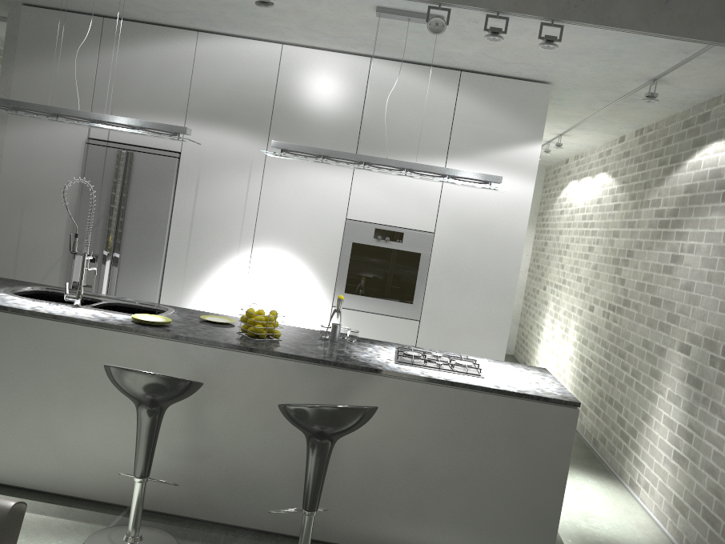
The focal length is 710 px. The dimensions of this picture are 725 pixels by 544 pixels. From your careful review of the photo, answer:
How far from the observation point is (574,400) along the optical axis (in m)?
3.68

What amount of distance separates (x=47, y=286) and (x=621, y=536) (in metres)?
4.02

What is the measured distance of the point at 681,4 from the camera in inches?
153

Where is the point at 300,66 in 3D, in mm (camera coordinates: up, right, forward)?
(1602, -482, 5505)

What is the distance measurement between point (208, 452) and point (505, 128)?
10.7ft

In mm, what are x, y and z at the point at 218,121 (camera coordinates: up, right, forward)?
(1184, -1133, 5569)

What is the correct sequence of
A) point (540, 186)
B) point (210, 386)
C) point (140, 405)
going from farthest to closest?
point (540, 186) > point (210, 386) > point (140, 405)

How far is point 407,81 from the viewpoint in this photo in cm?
547

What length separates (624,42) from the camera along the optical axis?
4132 mm

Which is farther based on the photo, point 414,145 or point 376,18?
point 414,145

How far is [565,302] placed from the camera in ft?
27.7

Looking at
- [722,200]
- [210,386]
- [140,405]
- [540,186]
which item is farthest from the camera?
[540,186]

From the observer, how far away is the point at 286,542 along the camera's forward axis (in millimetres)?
3744

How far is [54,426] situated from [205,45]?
3.14 meters

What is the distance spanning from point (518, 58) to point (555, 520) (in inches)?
119

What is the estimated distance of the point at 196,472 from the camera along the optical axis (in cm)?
379

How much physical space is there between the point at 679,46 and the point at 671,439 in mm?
2594

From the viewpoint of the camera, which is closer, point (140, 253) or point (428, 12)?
point (428, 12)

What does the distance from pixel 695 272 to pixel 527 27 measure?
2.10m

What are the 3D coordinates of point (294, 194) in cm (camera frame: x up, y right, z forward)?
(61, -53, 557)

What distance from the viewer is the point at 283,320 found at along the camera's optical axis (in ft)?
18.5

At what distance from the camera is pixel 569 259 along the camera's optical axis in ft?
28.2

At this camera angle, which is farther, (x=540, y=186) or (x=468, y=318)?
(x=540, y=186)
